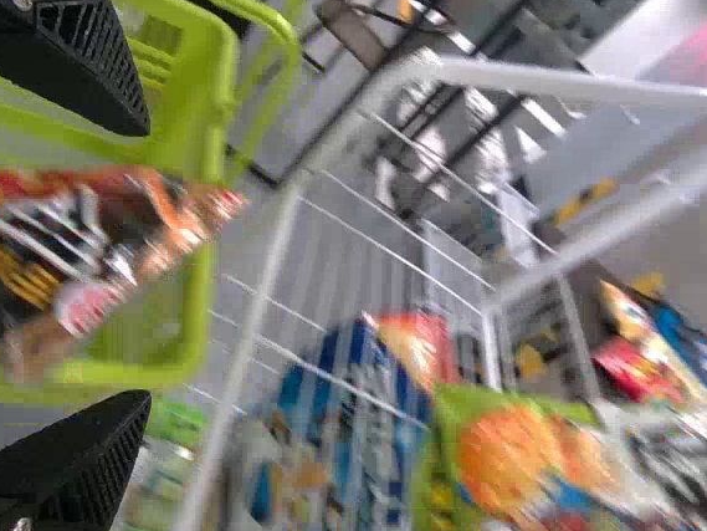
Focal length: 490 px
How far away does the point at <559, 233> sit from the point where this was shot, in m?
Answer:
About 1.440 m from the camera.
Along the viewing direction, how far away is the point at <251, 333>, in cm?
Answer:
Depth: 32.9 cm.
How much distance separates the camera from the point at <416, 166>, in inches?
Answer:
About 110.6 in.
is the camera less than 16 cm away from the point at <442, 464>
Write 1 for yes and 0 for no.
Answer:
0
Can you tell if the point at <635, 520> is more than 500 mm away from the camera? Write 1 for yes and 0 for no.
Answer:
0
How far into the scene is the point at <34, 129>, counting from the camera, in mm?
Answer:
Depth: 536 mm.
